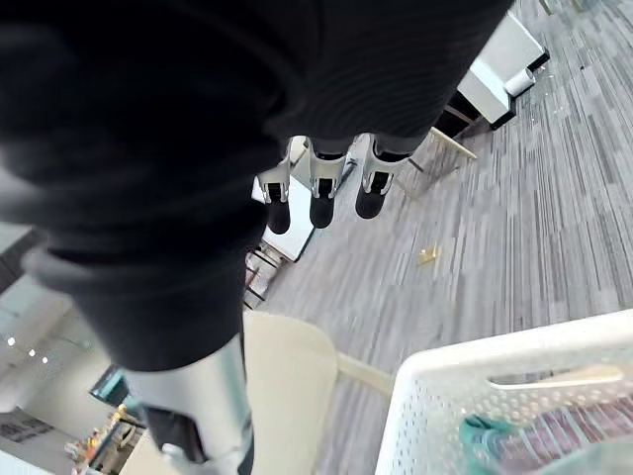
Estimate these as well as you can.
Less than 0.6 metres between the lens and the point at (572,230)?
no
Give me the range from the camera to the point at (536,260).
939 millimetres
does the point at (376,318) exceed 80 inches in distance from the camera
no
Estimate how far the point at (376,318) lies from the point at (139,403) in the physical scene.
1509 millimetres
